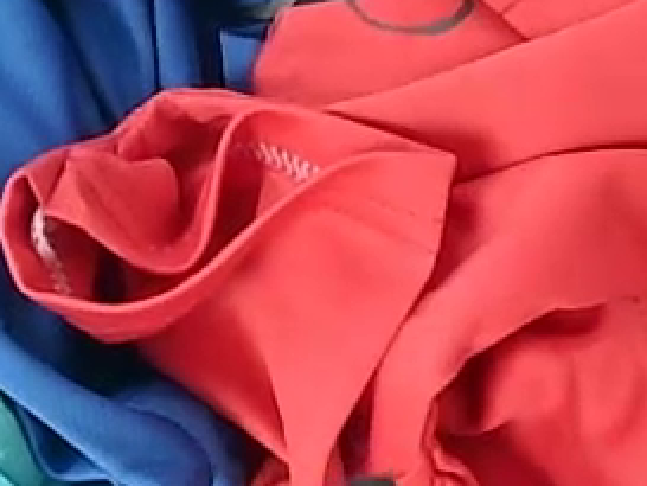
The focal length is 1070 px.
[INFO] viewer distance to the point at (574, 264) (centimetres): 19.5
[INFO] the red shirt near (536, 235) / the point at (629, 418) distance (centimetres): 4.3
[INFO] range to the red shirt near (536, 235) (centimetres): 19.4
[INFO] depth reading for the point at (110, 136) (centimetres): 22.2
[INFO] true distance the point at (169, 451) to the point at (496, 304) (centimetres): 6.5
[INFO] more distant of the point at (181, 93) / the point at (423, 337): point at (181, 93)
